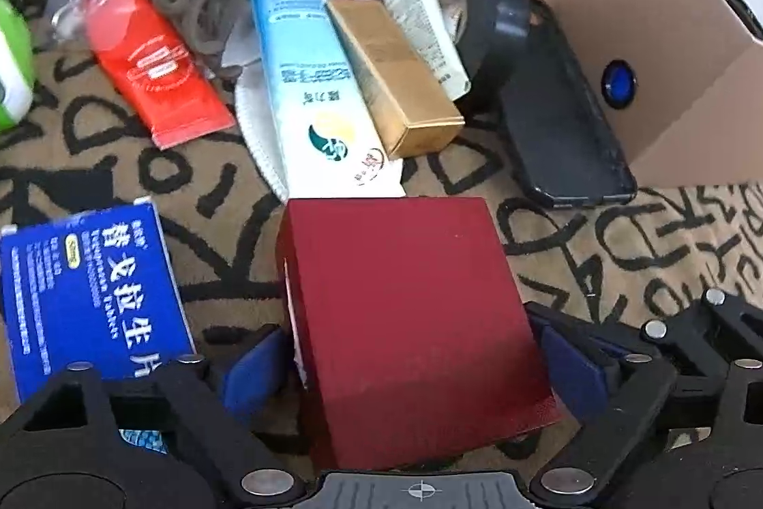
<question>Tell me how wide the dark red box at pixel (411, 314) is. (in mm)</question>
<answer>61 millimetres</answer>
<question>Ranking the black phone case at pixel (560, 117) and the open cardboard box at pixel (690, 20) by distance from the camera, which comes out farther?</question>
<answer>The black phone case</answer>
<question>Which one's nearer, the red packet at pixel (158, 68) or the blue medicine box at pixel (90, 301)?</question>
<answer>The blue medicine box</answer>
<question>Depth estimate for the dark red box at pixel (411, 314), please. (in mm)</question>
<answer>126 millimetres</answer>
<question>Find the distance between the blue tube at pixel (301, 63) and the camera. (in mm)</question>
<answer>199 millimetres</answer>
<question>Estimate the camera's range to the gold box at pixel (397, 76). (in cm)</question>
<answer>21.1 centimetres</answer>
